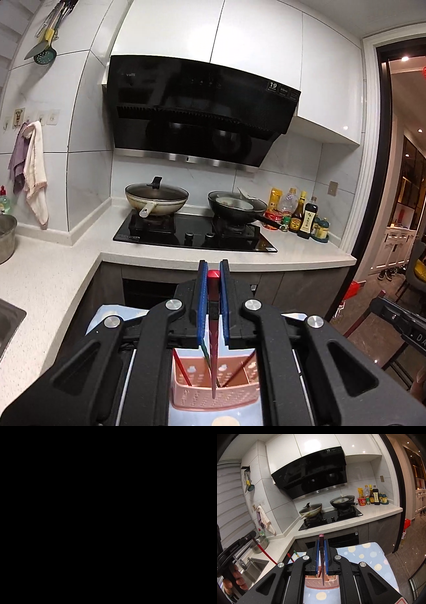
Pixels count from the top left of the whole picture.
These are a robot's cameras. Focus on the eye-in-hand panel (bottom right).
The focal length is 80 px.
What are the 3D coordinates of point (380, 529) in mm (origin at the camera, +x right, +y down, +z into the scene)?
(643, 81, 723)

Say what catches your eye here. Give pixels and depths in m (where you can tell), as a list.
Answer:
- dark maroon chopstick (322,564)
- pink holder (321,582)
- blue dotted cloth (367,554): 0.418 m

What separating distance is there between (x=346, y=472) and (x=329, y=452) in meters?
0.507

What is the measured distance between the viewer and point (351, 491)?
1138mm

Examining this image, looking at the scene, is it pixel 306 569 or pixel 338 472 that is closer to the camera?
pixel 306 569

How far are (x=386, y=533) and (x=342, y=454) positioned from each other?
1024 millimetres

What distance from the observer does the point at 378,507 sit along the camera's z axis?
0.830 meters

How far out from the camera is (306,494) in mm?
1161

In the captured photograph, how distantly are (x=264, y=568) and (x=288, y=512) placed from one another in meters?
0.822

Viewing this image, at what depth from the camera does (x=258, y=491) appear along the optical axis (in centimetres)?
68.1

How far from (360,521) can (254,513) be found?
1279 mm

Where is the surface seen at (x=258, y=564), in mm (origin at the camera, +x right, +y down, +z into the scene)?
(-617, 408, 523)

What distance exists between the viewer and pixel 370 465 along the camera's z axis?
900 mm

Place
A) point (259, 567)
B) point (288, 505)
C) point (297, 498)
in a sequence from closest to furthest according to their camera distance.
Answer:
point (259, 567), point (288, 505), point (297, 498)

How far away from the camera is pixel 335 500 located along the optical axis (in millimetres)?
956

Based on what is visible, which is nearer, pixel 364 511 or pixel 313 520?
pixel 364 511

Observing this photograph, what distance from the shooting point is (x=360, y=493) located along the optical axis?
1.096 meters

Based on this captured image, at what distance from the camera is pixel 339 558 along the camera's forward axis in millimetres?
74
